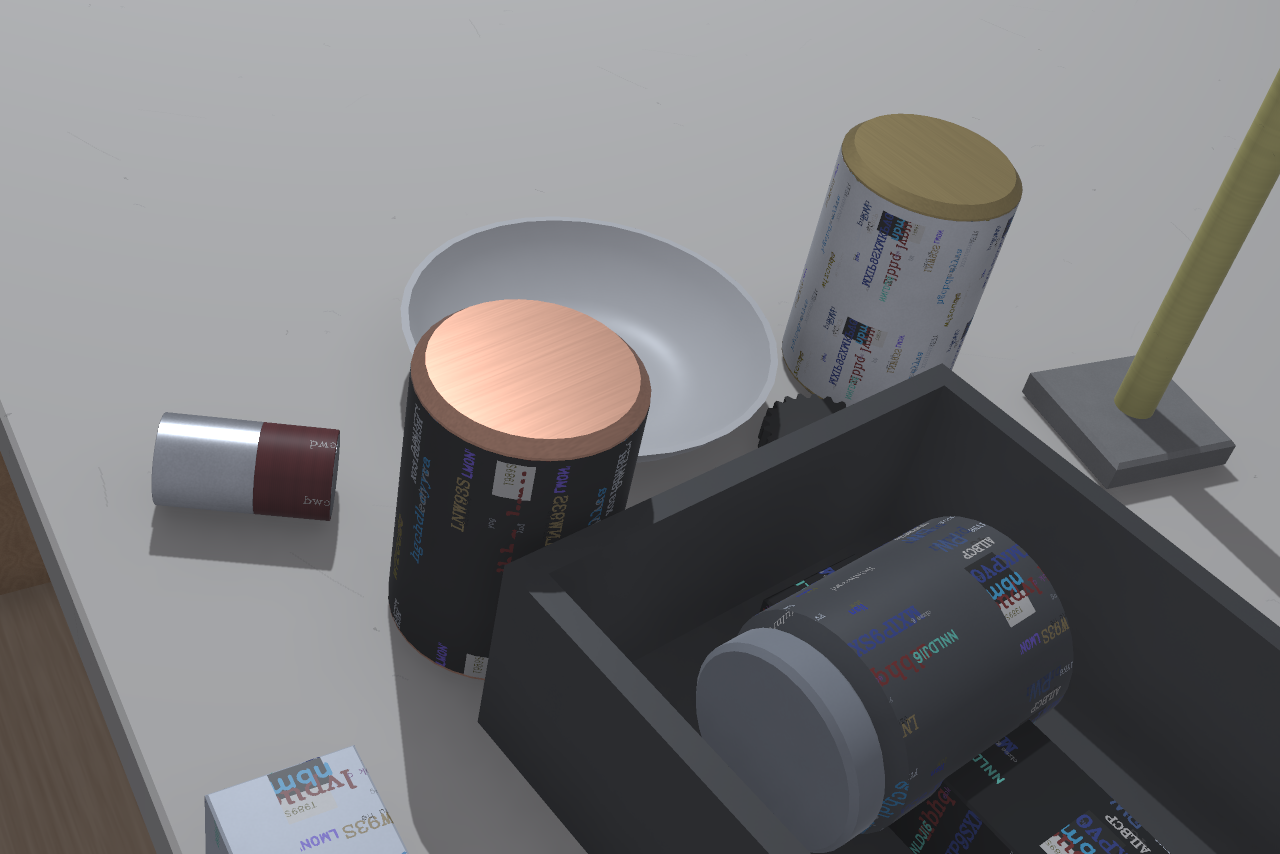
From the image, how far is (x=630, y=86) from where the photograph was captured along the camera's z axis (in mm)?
830

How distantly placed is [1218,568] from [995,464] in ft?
0.450

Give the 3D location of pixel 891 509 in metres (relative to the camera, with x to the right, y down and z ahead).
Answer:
(0.098, 0.032, 0.591)

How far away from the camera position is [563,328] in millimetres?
480

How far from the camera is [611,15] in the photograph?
0.889 m

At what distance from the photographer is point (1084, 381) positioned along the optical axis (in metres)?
0.673

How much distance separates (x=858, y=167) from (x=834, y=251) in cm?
3.7

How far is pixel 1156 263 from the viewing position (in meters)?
0.789

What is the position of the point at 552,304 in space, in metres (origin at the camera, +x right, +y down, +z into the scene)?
(-0.028, -0.039, 0.488)

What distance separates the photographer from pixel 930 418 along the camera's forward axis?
1.843 feet

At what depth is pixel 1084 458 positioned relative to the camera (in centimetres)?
65.0

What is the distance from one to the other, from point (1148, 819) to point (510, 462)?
25.2 centimetres

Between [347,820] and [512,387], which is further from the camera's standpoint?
[512,387]

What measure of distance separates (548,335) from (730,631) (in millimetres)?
135

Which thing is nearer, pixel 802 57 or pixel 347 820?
pixel 347 820

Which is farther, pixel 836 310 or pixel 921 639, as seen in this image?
pixel 836 310

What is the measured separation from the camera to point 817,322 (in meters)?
0.633
